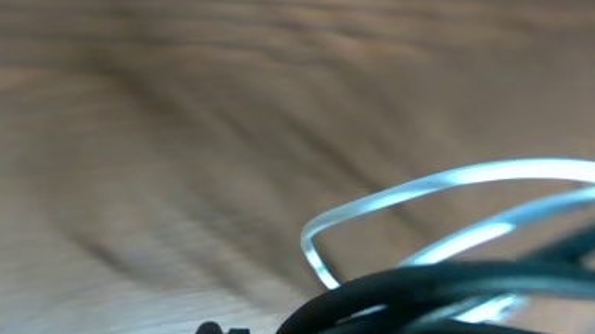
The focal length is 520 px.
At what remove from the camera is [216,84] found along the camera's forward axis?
28.0 centimetres

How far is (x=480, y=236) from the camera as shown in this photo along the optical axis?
327 mm

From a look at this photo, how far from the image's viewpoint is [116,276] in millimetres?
250

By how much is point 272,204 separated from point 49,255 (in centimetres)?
11.6

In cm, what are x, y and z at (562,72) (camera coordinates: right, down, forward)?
(18.4, -6.6, 36.8)

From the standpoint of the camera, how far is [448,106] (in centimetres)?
33.1

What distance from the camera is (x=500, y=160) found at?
33.9 centimetres

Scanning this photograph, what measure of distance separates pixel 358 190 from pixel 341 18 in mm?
105

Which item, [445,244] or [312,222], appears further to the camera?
[445,244]

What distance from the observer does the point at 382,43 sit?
1.051ft

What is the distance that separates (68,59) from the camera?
10.04 inches

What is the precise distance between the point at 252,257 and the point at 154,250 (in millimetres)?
52

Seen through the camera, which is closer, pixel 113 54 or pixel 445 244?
pixel 113 54

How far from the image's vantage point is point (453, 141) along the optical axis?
12.94 inches

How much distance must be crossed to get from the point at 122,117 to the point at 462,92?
8.31 inches

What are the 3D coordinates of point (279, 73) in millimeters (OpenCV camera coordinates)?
(-11, -53, 294)

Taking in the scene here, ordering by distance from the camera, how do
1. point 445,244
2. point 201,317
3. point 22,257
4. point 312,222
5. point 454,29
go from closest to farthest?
point 22,257 < point 201,317 < point 312,222 < point 445,244 < point 454,29

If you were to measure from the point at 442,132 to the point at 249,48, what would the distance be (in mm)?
131

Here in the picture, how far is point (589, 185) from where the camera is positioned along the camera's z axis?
1.189 ft

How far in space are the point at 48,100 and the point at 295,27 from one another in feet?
0.465

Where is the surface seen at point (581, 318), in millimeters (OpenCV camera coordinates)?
(187, 100, 348)

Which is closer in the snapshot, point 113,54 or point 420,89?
point 113,54

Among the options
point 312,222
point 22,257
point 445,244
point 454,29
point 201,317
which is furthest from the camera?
point 454,29
